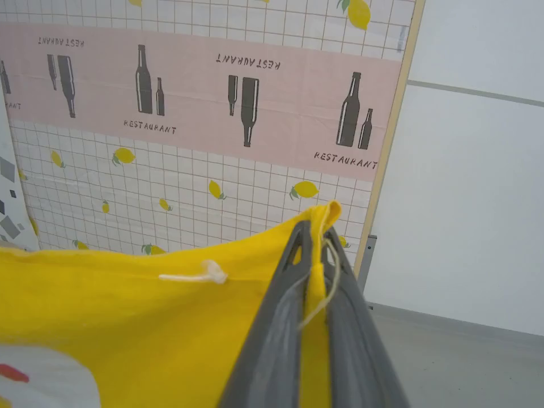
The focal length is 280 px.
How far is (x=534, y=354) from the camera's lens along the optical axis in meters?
0.932

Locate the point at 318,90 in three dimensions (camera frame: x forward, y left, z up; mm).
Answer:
(710, -121, 291)

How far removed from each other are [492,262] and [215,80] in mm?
1068

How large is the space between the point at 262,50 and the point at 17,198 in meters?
1.098

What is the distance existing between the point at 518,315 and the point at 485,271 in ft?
0.789

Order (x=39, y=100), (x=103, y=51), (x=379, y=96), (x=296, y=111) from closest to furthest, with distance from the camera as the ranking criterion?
(x=379, y=96), (x=296, y=111), (x=103, y=51), (x=39, y=100)

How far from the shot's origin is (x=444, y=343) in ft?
3.231

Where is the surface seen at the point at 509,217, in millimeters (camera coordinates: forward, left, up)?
(824, -776, -44)

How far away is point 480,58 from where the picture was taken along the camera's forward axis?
2.323ft

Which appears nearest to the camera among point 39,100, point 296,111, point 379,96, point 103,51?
point 379,96

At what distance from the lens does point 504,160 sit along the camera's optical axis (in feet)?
2.553

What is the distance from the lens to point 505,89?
0.718 metres

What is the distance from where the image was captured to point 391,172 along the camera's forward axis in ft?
2.882

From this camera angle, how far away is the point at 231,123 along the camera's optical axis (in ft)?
2.638

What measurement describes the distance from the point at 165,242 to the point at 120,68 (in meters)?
0.558

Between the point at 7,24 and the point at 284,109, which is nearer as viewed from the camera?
the point at 284,109

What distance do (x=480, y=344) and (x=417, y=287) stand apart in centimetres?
34.2

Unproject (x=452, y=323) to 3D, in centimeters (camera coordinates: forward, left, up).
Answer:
(100.9, -70.0, -46.6)

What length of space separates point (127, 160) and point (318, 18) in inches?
27.90

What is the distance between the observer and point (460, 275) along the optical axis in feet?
3.067

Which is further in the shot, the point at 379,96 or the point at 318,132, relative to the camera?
the point at 318,132

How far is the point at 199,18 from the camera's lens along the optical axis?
0.729 metres

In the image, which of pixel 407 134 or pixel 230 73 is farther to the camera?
pixel 407 134
